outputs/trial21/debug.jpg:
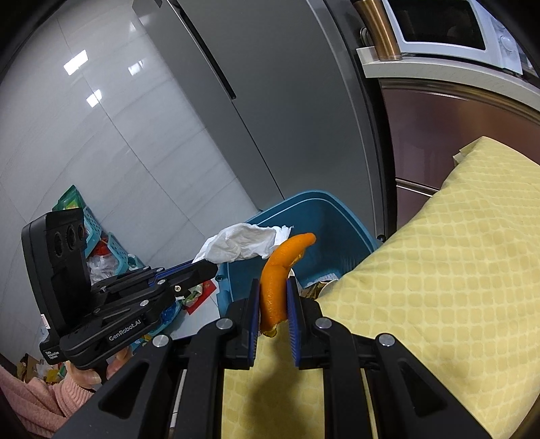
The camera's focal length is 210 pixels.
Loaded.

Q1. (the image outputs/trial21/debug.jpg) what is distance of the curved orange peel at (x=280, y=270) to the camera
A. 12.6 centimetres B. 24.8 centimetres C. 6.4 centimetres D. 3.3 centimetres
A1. A. 12.6 centimetres

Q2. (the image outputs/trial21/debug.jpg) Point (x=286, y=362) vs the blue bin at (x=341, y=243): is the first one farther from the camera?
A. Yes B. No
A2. B. No

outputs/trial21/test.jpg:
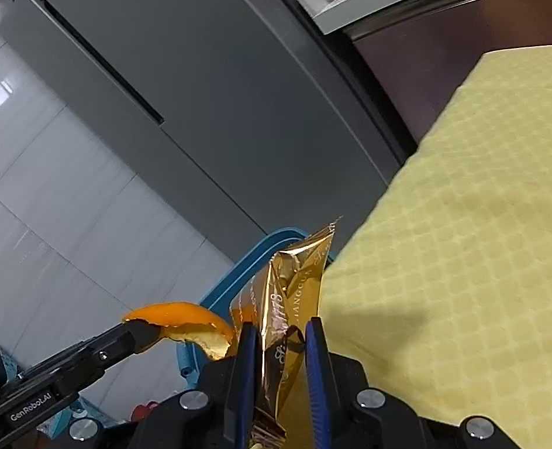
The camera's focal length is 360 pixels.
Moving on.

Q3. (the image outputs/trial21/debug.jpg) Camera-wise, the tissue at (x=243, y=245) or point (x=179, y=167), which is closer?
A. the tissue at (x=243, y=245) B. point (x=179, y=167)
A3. A. the tissue at (x=243, y=245)

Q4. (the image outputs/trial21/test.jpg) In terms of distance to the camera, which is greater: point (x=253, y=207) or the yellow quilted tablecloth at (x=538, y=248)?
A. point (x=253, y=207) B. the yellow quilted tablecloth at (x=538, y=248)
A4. A. point (x=253, y=207)

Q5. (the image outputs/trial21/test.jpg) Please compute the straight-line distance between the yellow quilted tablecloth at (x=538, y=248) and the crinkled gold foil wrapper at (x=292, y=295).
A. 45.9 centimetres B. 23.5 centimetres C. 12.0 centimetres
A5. C. 12.0 centimetres

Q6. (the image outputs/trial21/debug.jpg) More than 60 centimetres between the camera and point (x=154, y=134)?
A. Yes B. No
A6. A. Yes

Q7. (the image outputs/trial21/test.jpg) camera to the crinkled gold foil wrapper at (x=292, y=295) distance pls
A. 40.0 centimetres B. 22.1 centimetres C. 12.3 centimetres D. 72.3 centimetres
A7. C. 12.3 centimetres

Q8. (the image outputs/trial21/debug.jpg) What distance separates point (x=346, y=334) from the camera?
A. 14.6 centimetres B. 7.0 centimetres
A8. B. 7.0 centimetres

